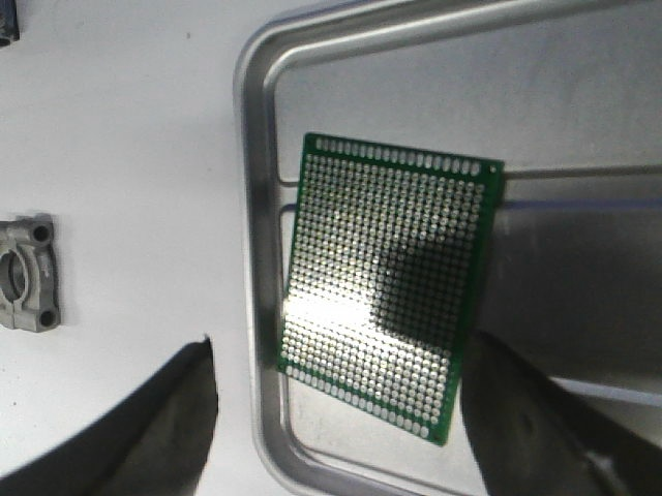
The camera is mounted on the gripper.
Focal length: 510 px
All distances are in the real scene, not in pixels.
Euclidean point (x=189, y=62)–point (x=455, y=196): 0.11 m
camera-to-point (x=409, y=451) distance: 0.15 m
nearer of point (x=179, y=112) and point (x=555, y=306): Point (x=555, y=306)
camera range to point (x=189, y=62): 0.18 m
camera range to point (x=33, y=430): 0.27 m
point (x=455, y=196) camera distance: 0.13 m
point (x=599, y=408) camera distance: 0.12 m
